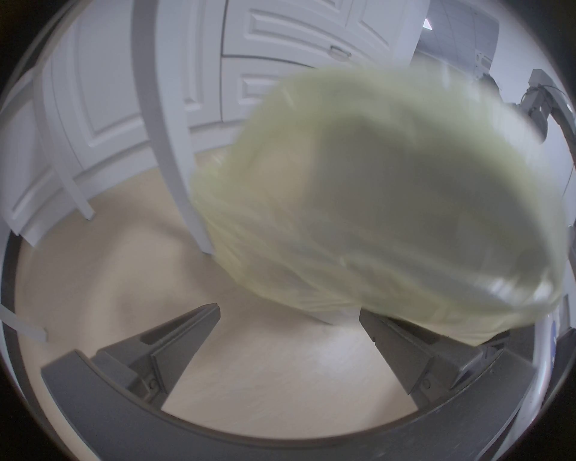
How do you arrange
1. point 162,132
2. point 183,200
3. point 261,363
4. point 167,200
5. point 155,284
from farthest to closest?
point 167,200 → point 155,284 → point 261,363 → point 183,200 → point 162,132

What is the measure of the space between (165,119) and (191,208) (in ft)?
0.30

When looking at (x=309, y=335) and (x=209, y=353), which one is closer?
(x=209, y=353)

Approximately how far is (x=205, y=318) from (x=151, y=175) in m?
0.45

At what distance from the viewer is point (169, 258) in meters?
0.21

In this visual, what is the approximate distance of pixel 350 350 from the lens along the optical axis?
184mm

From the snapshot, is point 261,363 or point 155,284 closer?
point 261,363

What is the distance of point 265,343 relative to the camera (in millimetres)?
177

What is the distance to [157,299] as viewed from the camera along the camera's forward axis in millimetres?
174

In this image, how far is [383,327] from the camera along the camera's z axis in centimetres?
6.5

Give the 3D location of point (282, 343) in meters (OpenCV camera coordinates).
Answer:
(-0.007, 0.150, 0.180)

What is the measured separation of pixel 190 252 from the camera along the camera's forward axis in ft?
0.75

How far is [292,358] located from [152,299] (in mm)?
216

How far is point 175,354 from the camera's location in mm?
47

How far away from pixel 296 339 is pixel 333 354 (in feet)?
0.19

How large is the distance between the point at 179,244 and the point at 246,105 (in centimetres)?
41.7

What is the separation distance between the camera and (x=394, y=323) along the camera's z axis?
6.1cm

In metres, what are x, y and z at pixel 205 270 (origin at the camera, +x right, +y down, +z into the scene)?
(-0.126, 0.060, 0.219)

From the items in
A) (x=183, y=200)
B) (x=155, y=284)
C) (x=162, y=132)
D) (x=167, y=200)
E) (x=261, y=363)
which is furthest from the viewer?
(x=167, y=200)

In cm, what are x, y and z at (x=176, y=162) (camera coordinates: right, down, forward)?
(-8.9, -5.5, 10.3)

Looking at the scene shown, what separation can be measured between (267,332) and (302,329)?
4.9 cm

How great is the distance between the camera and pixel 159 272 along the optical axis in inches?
7.80
